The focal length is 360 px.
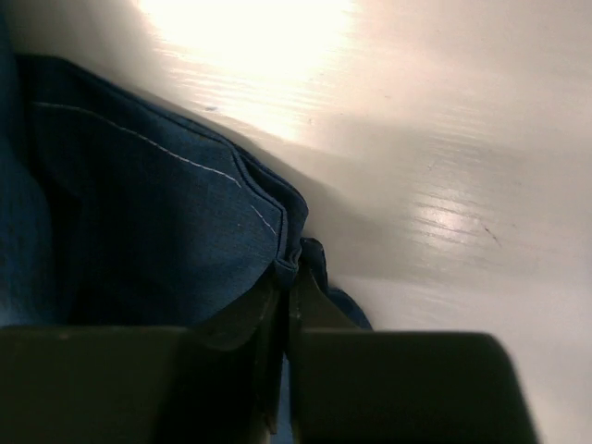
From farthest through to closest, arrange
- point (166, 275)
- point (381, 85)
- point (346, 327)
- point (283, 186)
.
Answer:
point (166, 275)
point (283, 186)
point (381, 85)
point (346, 327)

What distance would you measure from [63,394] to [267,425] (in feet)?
0.193

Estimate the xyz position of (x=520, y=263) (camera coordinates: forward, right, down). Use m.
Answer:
(0.132, 0.079, 0.016)

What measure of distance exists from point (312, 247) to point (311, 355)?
0.108m

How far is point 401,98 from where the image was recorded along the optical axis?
0.110 metres

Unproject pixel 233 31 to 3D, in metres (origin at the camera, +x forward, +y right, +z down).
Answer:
(0.109, -0.021, -0.057)

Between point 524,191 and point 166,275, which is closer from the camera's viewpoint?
point 524,191

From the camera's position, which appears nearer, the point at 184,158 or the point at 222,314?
the point at 222,314

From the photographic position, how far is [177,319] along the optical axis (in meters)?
0.168

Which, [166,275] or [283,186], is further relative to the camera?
[166,275]

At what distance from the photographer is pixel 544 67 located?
0.329 ft

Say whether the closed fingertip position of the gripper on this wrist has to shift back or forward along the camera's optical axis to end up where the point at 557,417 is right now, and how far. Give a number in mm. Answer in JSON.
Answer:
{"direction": "forward", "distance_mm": 21}

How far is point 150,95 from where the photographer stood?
0.405 feet

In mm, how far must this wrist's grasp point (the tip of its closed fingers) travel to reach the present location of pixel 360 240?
31

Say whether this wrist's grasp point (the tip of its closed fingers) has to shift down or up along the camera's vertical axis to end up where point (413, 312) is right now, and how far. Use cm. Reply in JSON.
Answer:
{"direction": "down", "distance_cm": 2.0}

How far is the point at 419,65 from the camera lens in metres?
0.105

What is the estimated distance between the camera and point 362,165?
12.3 cm

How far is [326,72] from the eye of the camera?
110mm

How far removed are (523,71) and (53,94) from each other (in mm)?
155

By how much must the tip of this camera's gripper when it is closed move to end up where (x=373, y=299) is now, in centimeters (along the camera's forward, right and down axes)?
(0.3, 3.5, 1.4)

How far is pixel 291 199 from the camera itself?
0.431ft

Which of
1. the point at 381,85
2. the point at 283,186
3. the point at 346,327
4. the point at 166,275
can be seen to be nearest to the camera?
the point at 346,327

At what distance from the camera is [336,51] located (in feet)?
0.350

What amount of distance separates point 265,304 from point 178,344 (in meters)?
0.060

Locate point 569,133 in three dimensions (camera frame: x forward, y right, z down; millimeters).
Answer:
(108, 80, -26)

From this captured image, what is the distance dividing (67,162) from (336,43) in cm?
11.1

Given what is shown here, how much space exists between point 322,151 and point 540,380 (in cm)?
14.2
